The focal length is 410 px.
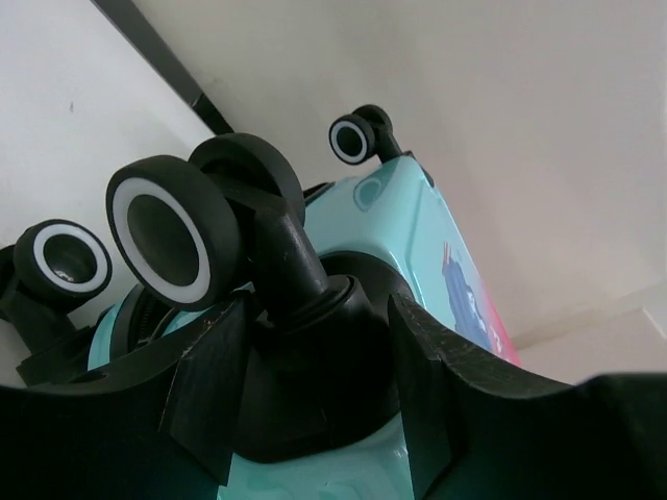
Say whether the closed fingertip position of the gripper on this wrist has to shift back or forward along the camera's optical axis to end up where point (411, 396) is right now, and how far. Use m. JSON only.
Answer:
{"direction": "back", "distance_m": 0.040}

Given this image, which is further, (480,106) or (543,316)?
(543,316)

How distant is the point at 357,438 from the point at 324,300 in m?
0.05

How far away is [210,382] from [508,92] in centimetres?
56.7

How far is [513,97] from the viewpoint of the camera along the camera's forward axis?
1.754ft

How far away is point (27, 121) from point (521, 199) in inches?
25.13

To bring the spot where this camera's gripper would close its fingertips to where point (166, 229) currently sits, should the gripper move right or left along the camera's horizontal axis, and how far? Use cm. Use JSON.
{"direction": "left", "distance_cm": 4.4}

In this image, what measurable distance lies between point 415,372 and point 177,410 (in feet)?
0.19

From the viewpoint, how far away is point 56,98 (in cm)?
33.0

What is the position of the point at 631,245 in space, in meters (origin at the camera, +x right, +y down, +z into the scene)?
(0.541, -0.023, 0.709)

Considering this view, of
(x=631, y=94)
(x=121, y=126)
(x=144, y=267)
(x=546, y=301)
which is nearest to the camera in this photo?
(x=144, y=267)

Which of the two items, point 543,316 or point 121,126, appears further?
point 543,316

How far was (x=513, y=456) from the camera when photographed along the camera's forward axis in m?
0.05

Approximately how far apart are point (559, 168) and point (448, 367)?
64.1 cm

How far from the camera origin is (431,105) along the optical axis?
0.55 metres

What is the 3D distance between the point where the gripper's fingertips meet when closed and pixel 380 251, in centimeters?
4.6

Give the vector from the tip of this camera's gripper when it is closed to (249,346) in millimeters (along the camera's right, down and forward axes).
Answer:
(-22, 14, -10)

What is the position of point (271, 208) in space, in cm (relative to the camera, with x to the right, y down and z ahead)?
(-1.8, -1.5, 12.2)

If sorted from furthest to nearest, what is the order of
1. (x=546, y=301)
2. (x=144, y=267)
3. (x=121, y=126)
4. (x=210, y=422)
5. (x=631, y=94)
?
(x=546, y=301) > (x=631, y=94) > (x=121, y=126) > (x=144, y=267) > (x=210, y=422)

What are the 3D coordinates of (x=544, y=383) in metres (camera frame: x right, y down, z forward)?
(0.035, 0.020, 0.065)

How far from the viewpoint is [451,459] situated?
0.234 ft

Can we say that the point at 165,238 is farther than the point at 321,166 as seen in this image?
No

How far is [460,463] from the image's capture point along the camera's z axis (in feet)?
0.22

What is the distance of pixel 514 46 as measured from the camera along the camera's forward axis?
0.49m

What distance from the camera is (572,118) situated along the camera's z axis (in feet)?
1.81

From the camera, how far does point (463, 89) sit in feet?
1.74

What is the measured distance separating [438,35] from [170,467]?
541 millimetres
